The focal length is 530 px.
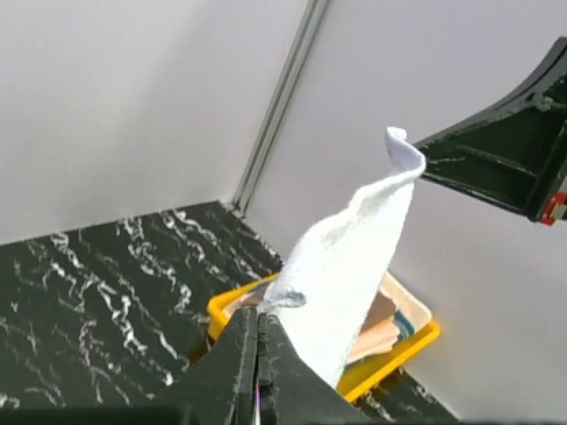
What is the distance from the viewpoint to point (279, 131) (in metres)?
1.12

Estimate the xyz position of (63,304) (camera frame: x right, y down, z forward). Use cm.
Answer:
(-32.5, 13.5, 76.0)

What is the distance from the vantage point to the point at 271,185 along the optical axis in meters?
1.16

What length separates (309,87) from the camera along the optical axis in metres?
1.05

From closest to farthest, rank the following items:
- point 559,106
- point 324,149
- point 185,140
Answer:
1. point 559,106
2. point 185,140
3. point 324,149

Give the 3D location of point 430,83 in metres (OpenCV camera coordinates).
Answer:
(0.242, -0.211, 0.902)

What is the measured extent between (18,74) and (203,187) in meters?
0.47

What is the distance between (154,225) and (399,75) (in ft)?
1.69

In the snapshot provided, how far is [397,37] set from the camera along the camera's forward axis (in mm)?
922

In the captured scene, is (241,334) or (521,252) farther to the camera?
(521,252)

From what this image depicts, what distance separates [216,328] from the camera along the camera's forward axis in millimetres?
792

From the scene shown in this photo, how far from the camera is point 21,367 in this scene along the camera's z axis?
25.60 inches

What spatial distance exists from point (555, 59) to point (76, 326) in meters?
0.67

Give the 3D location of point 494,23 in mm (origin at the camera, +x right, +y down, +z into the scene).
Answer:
(315, -281, 824)

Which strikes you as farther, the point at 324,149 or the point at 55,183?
the point at 324,149

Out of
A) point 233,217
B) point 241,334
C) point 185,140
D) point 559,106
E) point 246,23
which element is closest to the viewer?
point 241,334

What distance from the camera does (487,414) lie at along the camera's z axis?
3.030ft

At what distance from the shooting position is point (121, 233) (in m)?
0.94

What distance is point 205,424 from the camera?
0.07 m

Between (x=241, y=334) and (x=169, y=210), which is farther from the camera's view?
(x=169, y=210)

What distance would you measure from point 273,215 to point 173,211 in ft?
0.75

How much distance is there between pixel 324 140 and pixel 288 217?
0.615 feet

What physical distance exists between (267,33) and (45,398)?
690mm
